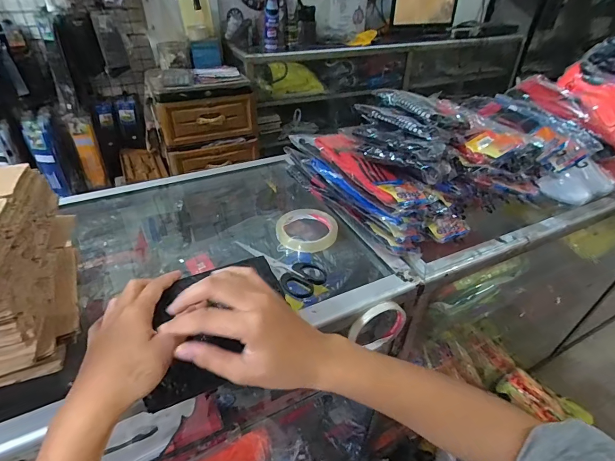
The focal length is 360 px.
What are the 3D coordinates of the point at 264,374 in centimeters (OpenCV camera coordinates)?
(-3.4, 11.2, 27.7)

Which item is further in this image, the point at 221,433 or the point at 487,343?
the point at 487,343

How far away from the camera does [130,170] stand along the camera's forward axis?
166.3 cm

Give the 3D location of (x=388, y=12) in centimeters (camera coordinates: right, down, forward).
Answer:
(47.0, -126.1, 206.3)

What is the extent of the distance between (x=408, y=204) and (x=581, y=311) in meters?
1.310

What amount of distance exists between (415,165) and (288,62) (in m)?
1.454

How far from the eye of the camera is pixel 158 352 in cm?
28.8

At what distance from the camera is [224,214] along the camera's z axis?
215.9 centimetres

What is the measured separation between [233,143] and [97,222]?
0.813m

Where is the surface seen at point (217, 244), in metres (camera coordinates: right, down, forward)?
(-0.167, 0.027, 0.660)

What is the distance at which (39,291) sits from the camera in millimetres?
393

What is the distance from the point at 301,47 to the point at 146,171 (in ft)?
3.178

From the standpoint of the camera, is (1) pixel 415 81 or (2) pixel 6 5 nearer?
(2) pixel 6 5

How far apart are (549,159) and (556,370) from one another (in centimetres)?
137.0

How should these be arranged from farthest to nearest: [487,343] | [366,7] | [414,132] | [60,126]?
[366,7] > [60,126] > [487,343] > [414,132]

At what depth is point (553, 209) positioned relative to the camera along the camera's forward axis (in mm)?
663

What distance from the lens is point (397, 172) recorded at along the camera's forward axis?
600 millimetres

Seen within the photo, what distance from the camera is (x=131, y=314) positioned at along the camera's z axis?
30.4 cm

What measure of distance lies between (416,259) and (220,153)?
4.349 ft

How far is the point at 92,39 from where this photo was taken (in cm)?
158.3

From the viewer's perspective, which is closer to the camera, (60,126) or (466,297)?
(466,297)

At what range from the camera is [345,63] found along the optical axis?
1899mm

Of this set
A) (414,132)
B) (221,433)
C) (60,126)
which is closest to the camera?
(221,433)
